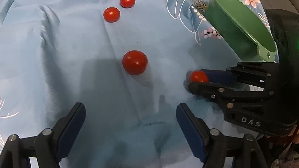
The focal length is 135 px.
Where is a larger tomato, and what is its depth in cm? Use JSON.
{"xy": [135, 62], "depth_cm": 16.1}
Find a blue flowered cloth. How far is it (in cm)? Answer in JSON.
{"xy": [44, 61], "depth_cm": 13.6}
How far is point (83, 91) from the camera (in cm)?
15.4
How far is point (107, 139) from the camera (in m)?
0.13
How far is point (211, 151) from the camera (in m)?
0.05
